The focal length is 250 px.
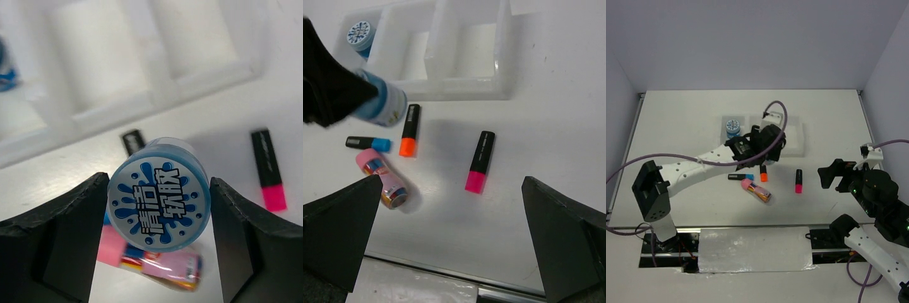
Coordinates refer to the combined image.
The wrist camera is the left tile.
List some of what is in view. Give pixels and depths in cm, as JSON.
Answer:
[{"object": "round blue-white patterned disc", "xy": [160, 192], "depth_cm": 14.1}, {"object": "white three-compartment tray", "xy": [157, 100], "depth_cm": 27.9}]

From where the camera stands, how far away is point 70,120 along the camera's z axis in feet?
0.90

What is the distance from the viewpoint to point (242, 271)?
0.08m

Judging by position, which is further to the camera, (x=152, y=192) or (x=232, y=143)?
(x=232, y=143)

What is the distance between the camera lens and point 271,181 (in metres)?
0.29

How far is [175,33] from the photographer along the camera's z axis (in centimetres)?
31.5

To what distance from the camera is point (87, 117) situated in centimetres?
27.6

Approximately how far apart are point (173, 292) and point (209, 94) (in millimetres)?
257

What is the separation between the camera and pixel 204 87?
0.28m

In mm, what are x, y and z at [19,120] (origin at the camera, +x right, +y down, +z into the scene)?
(-167, -40, 325)

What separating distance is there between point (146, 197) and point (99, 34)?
0.26 meters

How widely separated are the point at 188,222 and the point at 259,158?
194 mm

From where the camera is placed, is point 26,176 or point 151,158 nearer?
point 151,158

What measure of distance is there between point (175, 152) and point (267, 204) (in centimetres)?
21.3

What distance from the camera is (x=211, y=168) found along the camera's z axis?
31.1 centimetres

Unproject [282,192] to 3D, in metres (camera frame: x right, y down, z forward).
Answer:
(0.162, 0.051, 0.295)

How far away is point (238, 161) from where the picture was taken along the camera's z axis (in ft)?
1.01

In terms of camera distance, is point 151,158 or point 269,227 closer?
point 269,227
